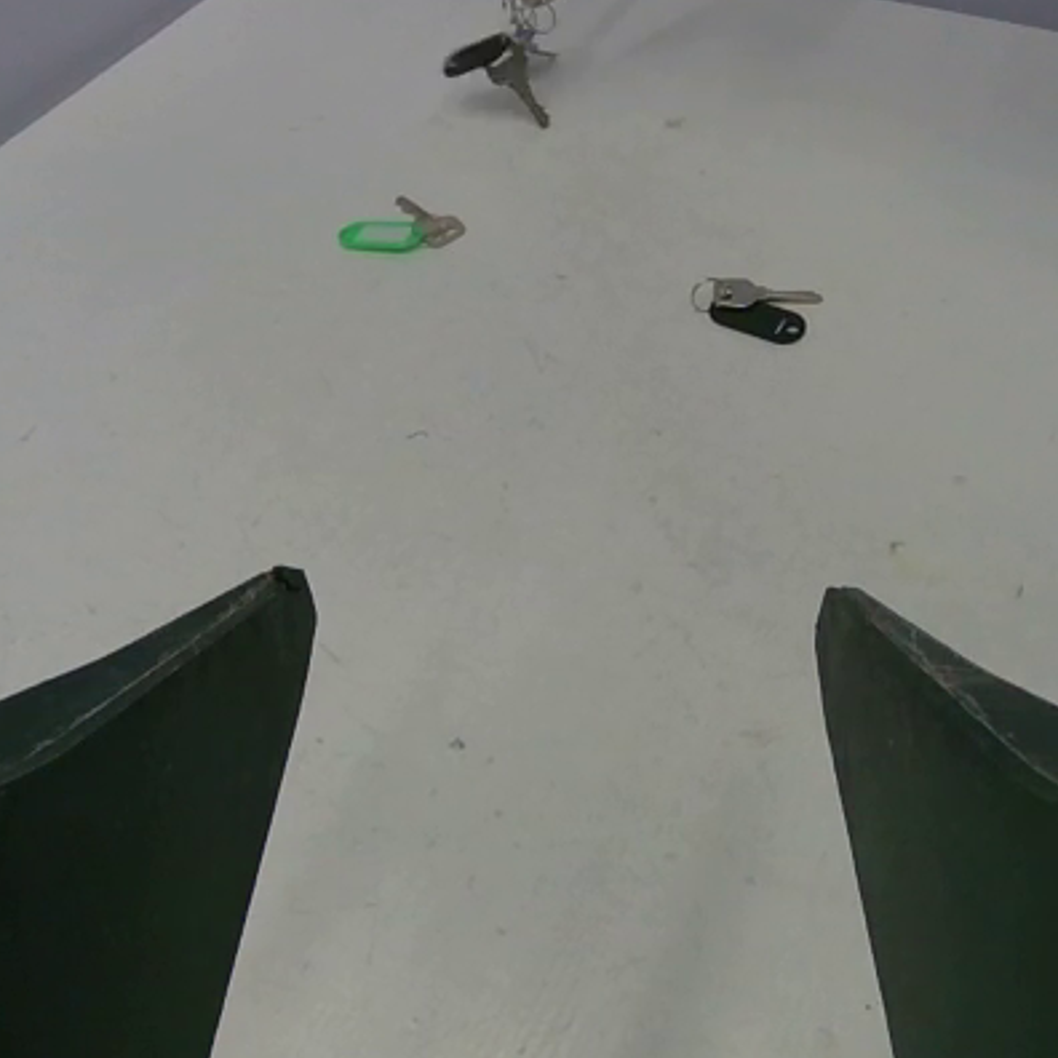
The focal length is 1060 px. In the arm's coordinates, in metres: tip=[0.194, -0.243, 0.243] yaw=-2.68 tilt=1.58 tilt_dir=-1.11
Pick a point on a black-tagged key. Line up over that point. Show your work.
Black-tagged key: pixel (768, 324)
Spot straight below the gripper: (628, 1016)
Offset right in the picture ~ 0.069 m
Offset up in the picture ~ 0.303 m
Picture right, in the arm's axes = (cos(yaw), sin(yaw)) = (cos(-2.68), sin(-2.68)) = (-0.895, -0.445)
Picture up, in the arm's axes = (-sin(yaw), cos(yaw)) = (0.445, -0.895)
Move = offset right * picture right + offset up * picture up = 0.069 * (-0.895, -0.445) + 0.303 * (0.445, -0.895) = (0.073, -0.302) m
New position = tip + move = (0.194, -0.243) + (0.073, -0.302) = (0.267, -0.545) m
Length of the move = sqrt(0.073**2 + (-0.302)**2) = 0.311 m
Lined up to begin with (within 0.02 m)? 0.311 >= 0.02, so no
